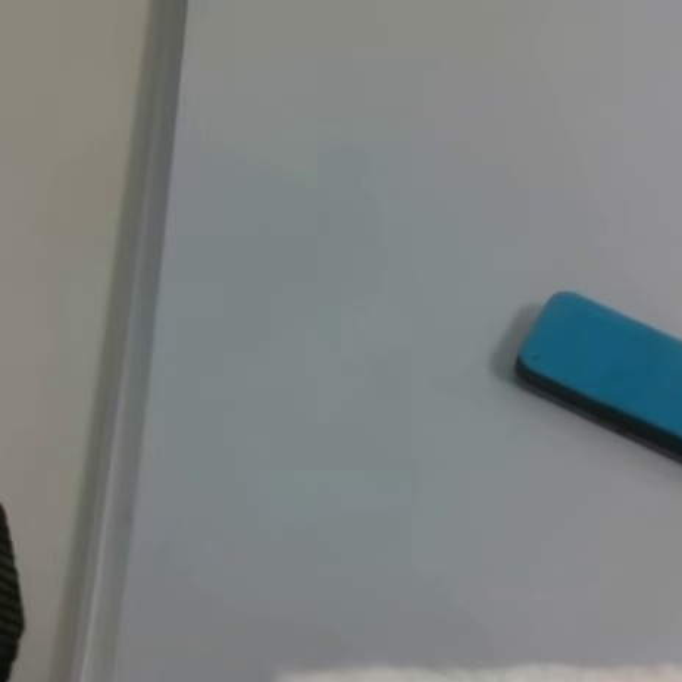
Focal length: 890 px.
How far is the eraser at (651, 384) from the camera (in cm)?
40.8
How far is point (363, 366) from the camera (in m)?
0.444
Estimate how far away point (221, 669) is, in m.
0.371
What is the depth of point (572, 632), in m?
0.376
